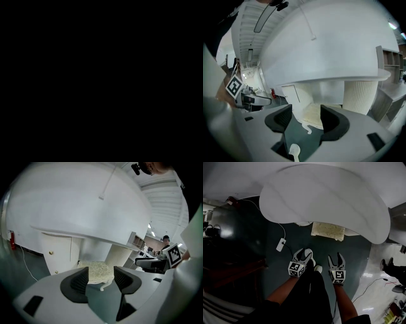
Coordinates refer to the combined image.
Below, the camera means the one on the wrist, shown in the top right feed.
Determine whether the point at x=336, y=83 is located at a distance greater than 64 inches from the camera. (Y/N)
N
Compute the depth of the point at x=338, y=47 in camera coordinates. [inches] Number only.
20
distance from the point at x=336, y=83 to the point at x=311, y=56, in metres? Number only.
0.59
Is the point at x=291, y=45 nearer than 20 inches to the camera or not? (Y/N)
N
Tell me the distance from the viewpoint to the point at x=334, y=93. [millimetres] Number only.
722
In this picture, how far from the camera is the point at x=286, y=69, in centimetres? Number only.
115
